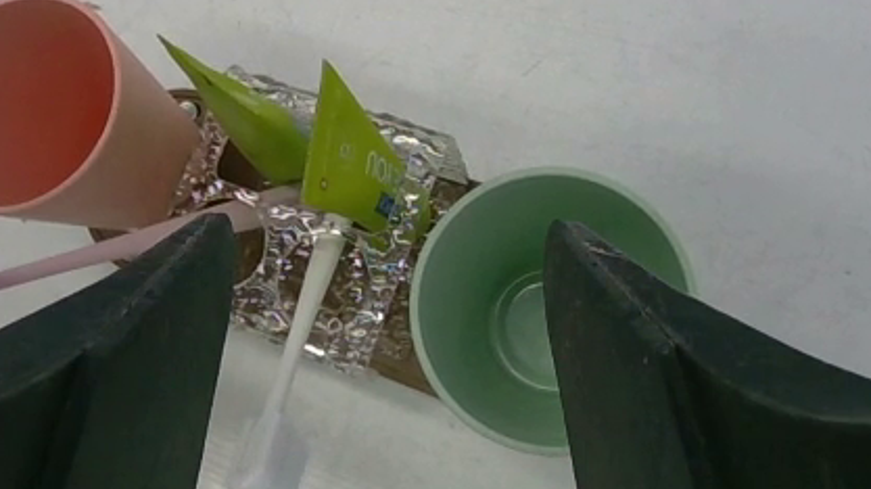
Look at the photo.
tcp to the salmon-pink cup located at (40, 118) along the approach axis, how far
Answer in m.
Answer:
Roughly 0.165 metres
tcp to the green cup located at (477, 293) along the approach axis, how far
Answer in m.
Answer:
Roughly 0.089 metres
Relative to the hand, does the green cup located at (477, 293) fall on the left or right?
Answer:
Right
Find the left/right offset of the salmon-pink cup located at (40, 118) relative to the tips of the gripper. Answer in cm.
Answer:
16.1 centimetres to the left
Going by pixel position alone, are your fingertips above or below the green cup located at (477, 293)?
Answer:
Above
